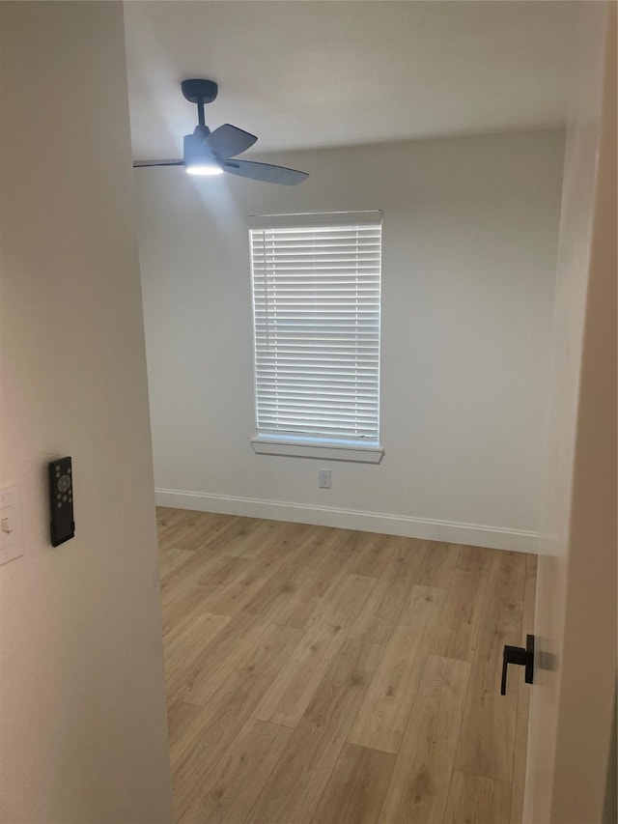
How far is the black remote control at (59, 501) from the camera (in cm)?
117.6
